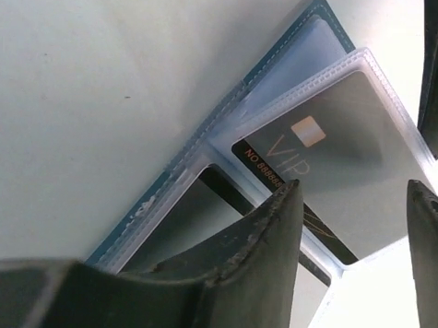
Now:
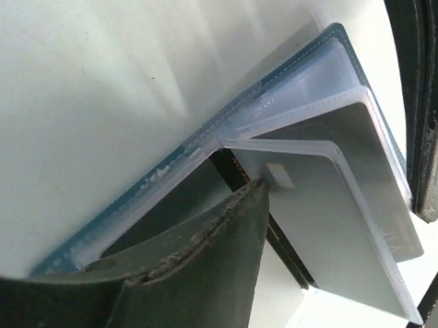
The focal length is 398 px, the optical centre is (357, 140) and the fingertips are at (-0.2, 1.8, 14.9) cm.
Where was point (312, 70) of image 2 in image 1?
[294, 57]
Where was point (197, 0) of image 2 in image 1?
[176, 4]
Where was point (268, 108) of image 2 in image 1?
[255, 106]
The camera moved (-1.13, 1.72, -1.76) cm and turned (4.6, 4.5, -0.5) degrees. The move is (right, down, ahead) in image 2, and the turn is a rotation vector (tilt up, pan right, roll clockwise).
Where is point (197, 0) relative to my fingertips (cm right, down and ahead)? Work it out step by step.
In image 1: (176, 4)
Lens distortion: small
With the camera's turn undone = (176, 4) rotated by (-4.6, -4.5, 0.5) degrees = (143, 33)
Disparity in x = 143 - 197 = -54 px
Pixels from centre = 143 - 357 = -214 px
Depth = (focal length · move right - pixels from centre · move ahead) / disparity = (398 · (-1.13) - (-214) · (-1.76)) / (-54) = (-449.74 - 376.64) / (-54) = -826.38 / (-54) = 15.3 cm
Right of the camera = (x - centre x) · depth / focal length = (197 - 357) · 15.3 / 398 = -6.2 cm
Down from the camera = (y - centre y) · depth / focal length = (0 - 140) · 15.3 / 398 = -5.4 cm
Offset = (right, down, depth) - fingertips = (-6.2, -5.4, 15.3) - (-0.2, 1.8, 14.9) = (-6.0, -7.2, 0.4) cm
Between the fingers? no
